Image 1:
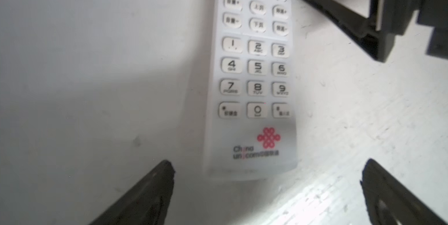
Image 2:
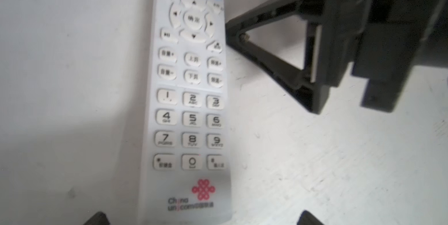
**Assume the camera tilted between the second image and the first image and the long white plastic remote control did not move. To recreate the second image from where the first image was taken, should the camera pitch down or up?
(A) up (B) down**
A

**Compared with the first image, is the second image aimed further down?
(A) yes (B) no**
B

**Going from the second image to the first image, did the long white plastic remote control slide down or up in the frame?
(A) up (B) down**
A

